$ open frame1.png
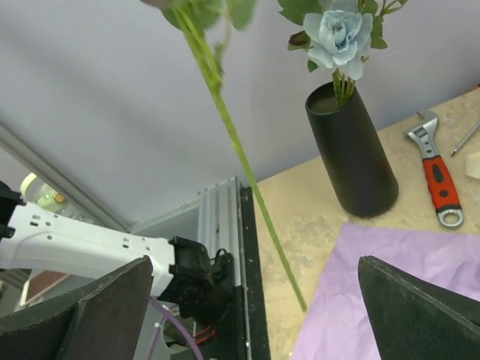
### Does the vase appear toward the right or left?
right

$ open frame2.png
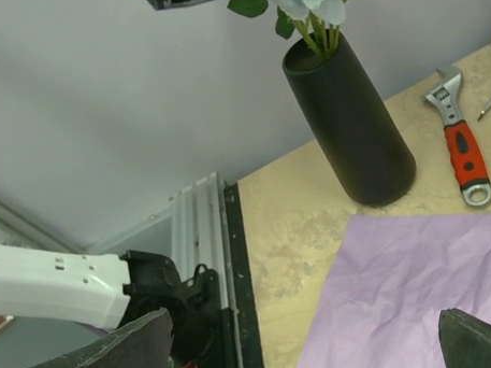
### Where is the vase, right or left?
right

